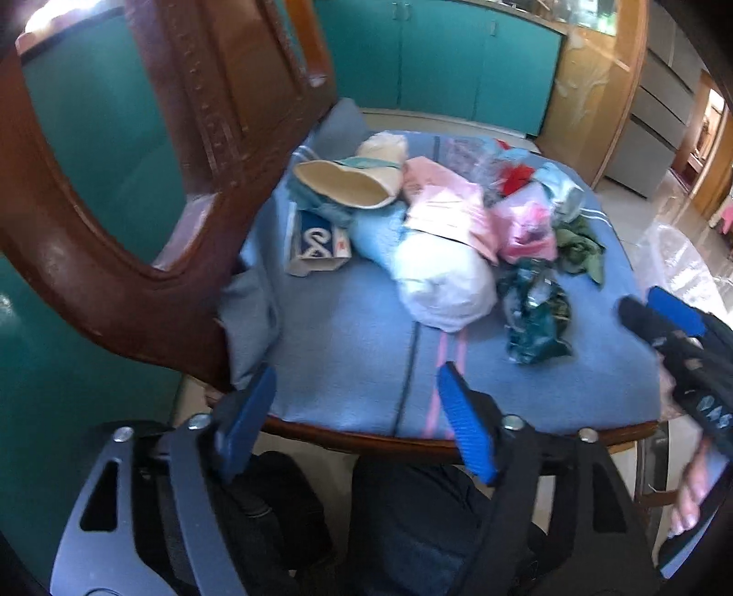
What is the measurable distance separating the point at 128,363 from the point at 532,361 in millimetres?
595

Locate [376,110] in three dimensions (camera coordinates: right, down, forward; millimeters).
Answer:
(122, -1032, 1330)

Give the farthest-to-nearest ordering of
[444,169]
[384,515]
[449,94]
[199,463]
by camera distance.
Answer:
[449,94] > [384,515] > [444,169] > [199,463]

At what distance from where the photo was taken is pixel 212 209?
142 millimetres

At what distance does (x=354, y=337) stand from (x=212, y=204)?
12.8 centimetres

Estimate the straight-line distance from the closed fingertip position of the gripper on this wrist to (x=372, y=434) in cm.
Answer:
5.6

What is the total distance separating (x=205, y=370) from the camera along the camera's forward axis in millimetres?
143

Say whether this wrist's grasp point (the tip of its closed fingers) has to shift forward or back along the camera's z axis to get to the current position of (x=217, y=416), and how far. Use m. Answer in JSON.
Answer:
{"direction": "back", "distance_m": 0.055}

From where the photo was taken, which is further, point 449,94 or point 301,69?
point 449,94

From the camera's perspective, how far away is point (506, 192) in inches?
10.49

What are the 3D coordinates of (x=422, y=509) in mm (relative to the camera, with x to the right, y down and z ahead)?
(88, 278, 279)

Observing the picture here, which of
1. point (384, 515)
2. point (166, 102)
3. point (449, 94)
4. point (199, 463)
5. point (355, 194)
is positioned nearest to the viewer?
point (199, 463)

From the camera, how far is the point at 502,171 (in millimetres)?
251

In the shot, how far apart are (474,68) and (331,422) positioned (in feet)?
5.299

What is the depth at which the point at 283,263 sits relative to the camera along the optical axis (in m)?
0.237

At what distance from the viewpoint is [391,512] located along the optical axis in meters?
0.283

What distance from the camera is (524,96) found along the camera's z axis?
103.2 centimetres

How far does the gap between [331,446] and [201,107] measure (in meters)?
0.234

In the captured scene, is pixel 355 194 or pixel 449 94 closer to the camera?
pixel 355 194

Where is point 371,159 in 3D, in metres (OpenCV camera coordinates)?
(0.015, -0.128, 0.244)

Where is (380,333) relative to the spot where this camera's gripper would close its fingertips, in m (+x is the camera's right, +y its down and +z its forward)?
(0.018, -0.008, 0.066)

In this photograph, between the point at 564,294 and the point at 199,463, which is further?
the point at 564,294

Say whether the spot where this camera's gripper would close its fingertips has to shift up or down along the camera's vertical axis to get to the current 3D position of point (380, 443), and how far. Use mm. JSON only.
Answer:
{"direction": "down", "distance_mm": 57}

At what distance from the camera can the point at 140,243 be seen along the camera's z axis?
38.9 centimetres

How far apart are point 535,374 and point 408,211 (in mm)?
154

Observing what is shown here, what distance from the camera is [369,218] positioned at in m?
0.211

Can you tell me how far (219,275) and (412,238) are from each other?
12.3cm
